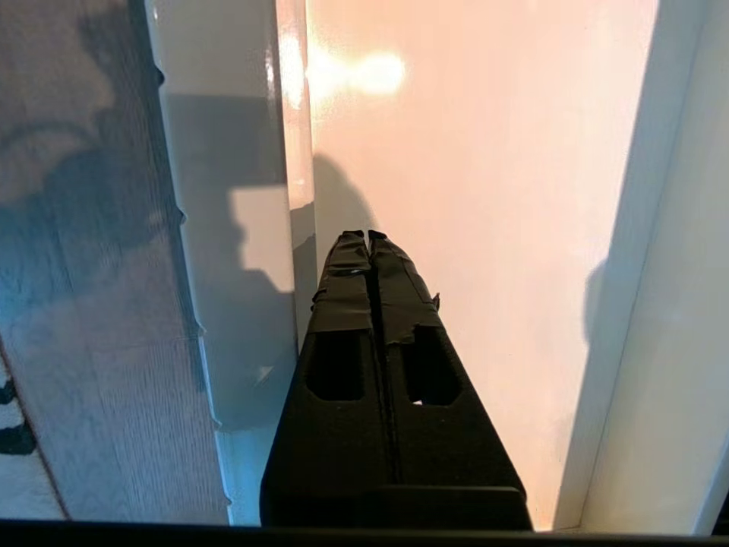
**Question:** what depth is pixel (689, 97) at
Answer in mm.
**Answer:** The camera sees pixel (689, 97) at a depth of 239 mm.

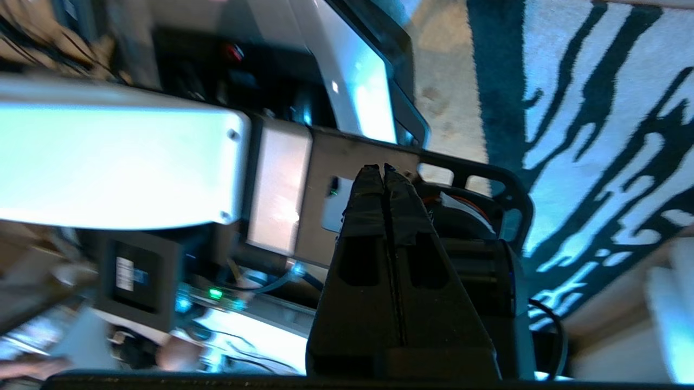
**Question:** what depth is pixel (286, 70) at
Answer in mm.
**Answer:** The camera sees pixel (286, 70) at a depth of 491 mm.

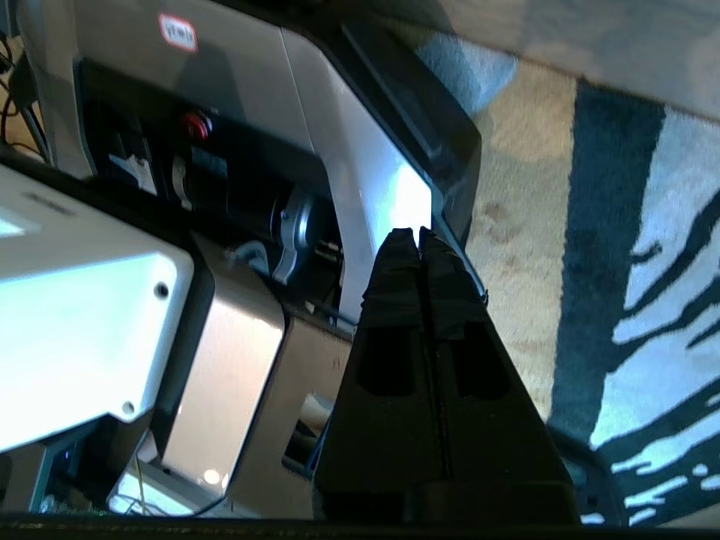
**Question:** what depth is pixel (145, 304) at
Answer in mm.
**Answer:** The camera sees pixel (145, 304) at a depth of 316 mm.

